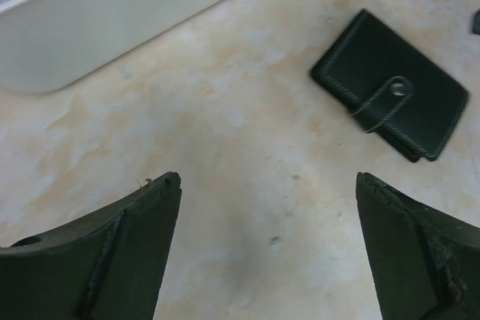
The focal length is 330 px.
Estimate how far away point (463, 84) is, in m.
0.270
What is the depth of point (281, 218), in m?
0.208
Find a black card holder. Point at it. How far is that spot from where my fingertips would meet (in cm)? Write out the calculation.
Where the fingertips would meet: pixel (267, 182), depth ≈ 14.9 cm
Black card holder: pixel (403, 100), depth ≈ 22.4 cm
Ahead = object depth − fingertip depth = 22.4 − 14.9 = 7.5 cm
Right of the fingertips ≈ 9.5 cm
Down from the fingertips ≈ -4.7 cm
Distance = √(ahead² + right² + down²) = √(7.5² + 9.5² + (-4.7)²) = 13.0 cm
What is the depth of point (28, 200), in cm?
17.8
